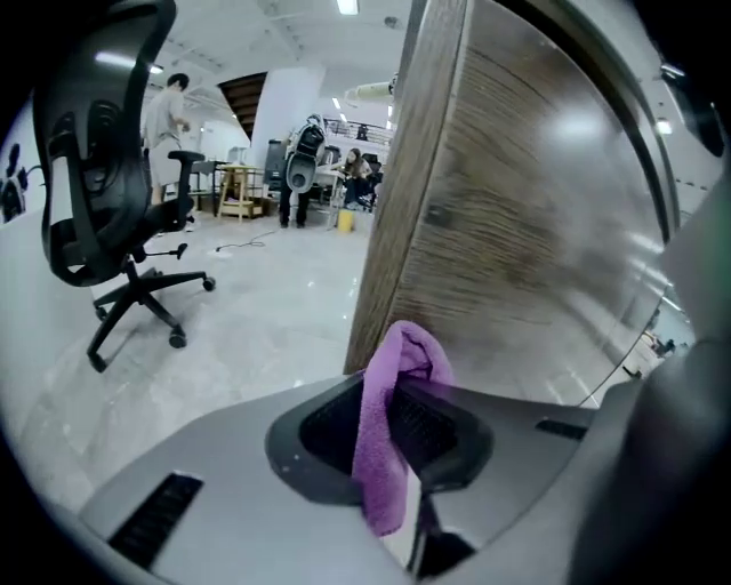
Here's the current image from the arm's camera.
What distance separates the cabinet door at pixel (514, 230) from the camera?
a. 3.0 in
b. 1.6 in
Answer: a. 3.0 in
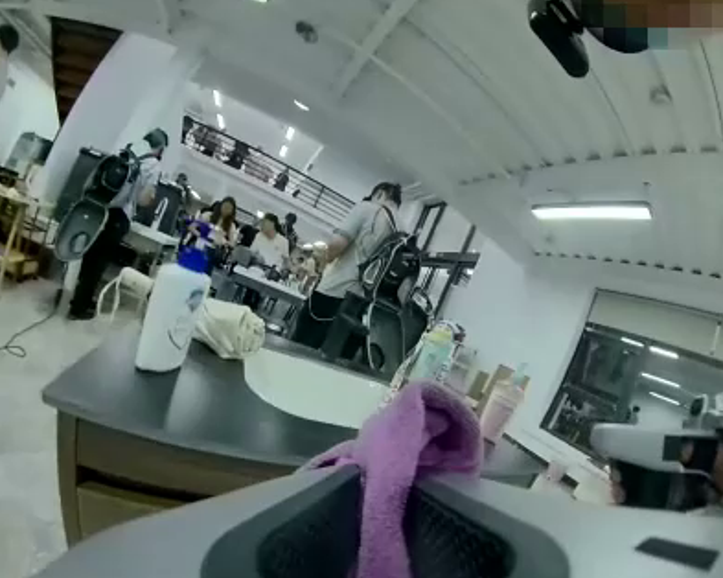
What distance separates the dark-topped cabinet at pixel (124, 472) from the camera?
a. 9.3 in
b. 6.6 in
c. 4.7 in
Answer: b. 6.6 in
